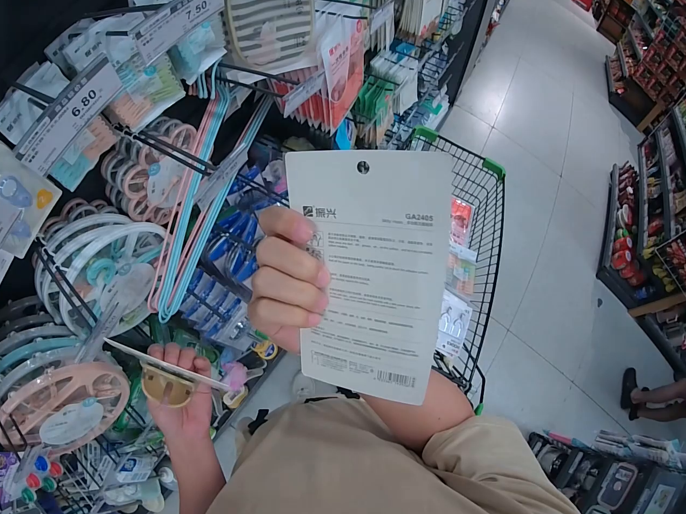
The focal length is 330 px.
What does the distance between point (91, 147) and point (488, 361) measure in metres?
1.85

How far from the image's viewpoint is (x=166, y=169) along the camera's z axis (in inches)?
23.01

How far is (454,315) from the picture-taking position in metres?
0.89

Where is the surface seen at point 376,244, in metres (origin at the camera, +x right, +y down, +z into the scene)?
(0.021, -0.008, 0.205)

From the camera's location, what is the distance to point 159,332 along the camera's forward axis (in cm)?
77.8

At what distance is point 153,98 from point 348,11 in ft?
1.43

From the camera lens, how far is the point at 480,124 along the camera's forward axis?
2.11 m

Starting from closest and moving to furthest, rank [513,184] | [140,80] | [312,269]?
[312,269], [140,80], [513,184]

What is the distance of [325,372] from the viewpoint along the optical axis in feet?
0.84

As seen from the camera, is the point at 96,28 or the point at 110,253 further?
the point at 110,253

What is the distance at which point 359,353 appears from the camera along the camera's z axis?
0.23 m

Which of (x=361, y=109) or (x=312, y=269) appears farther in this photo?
(x=361, y=109)

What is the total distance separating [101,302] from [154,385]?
38.3cm

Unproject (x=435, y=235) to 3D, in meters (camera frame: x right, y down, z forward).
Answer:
(0.055, -0.013, 0.190)

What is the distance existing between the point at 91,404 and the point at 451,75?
6.995 feet

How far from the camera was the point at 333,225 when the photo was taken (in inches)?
8.34

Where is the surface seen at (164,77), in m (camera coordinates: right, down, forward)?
(-0.240, -0.264, 0.373)

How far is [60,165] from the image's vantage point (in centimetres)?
33.0

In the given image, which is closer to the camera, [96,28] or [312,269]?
[312,269]

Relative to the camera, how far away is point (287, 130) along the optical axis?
1.11 metres

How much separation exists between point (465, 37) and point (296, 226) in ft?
6.07

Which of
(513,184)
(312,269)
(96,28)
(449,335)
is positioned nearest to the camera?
(312,269)

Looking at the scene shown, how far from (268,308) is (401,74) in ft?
3.39
